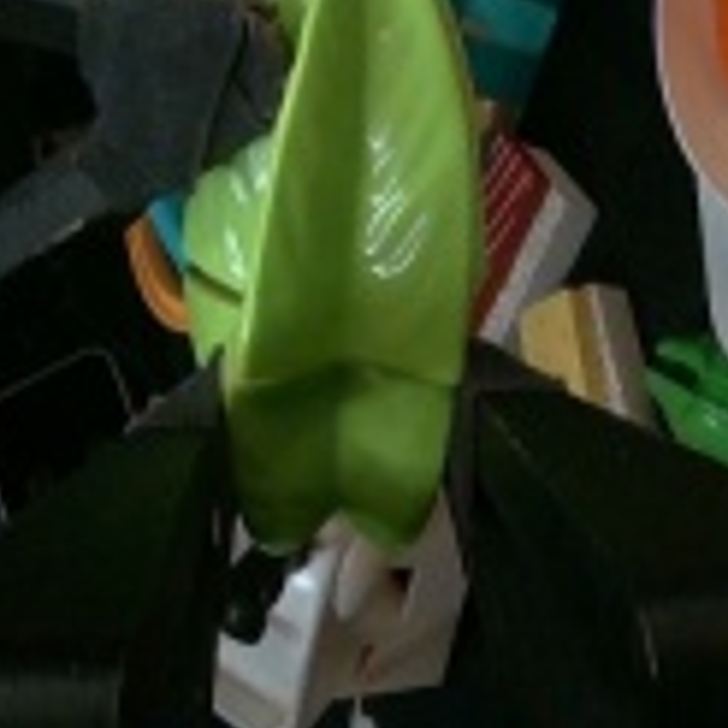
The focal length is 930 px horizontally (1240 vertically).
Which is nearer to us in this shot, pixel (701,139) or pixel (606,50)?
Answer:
pixel (701,139)
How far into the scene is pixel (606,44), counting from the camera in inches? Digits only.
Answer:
16.6
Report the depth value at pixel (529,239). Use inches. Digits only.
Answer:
16.5
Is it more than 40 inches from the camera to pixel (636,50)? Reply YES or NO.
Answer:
NO.
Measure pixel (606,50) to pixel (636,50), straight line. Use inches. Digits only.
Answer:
0.6
